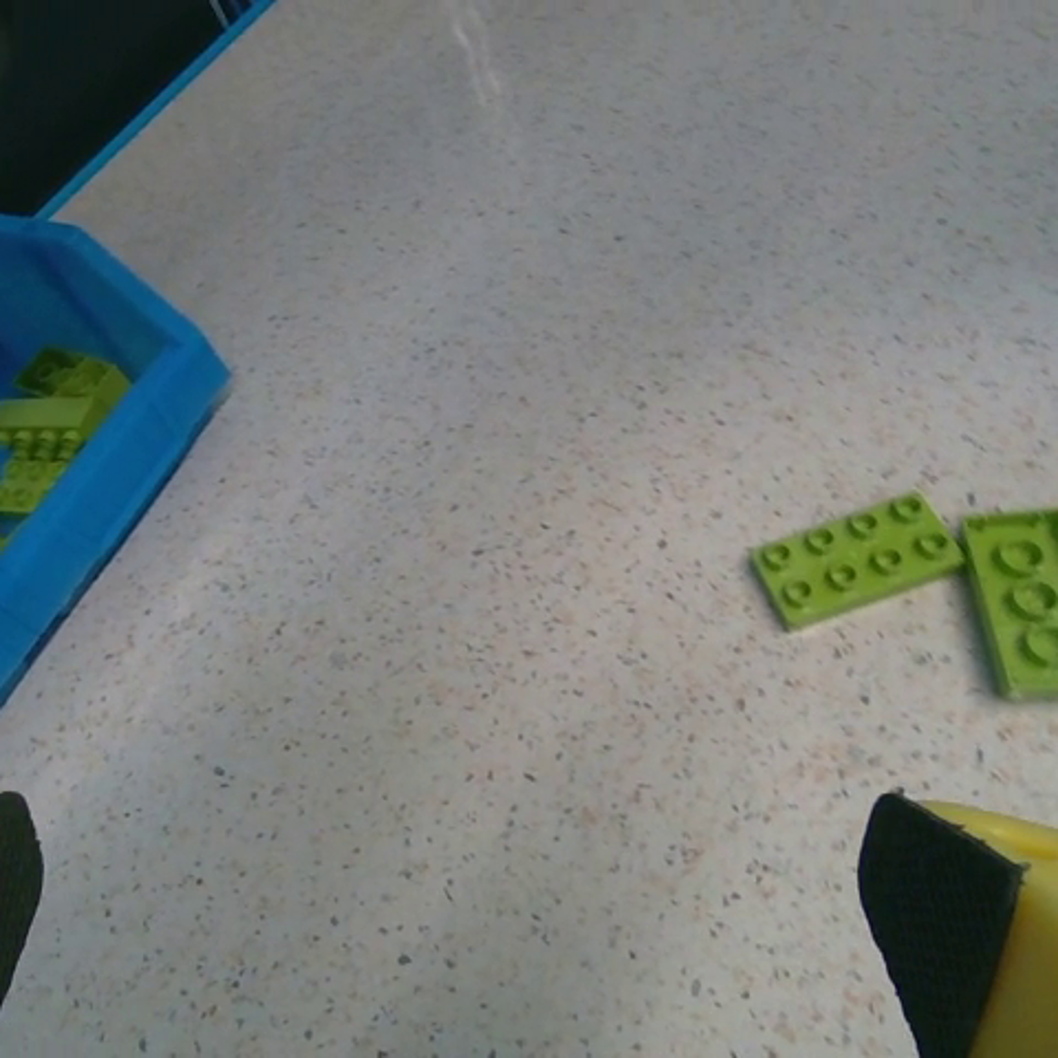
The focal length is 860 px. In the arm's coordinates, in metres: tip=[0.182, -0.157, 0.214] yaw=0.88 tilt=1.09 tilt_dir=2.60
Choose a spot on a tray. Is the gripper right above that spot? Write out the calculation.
Tray: at (106, 508)
Where the gripper would land: (633, 1014)
Gap right in the image ≈ -0.208 m
Gap up in the image ≈ 0.199 m
Image right, in the arm's axes = (cos(yaw), sin(yaw)) = (cos(0.88), sin(0.88)) = (0.637, 0.771)
Image up, in the arm's axes = (-sin(yaw), cos(yaw)) = (-0.771, 0.637)
Move = gap right × image right + gap up × image up = -0.208 × (0.637, 0.771) + 0.199 × (-0.771, 0.637) = (-0.286, -0.034) m
New position = tip + move = (0.182, -0.157) + (-0.286, -0.034) = (-0.104, -0.191) m
Distance to move = √((-0.286)² + (-0.034)²) = 0.288 m
Lined up (within 0.02 m)? 0.288 ≥ 0.02, so no
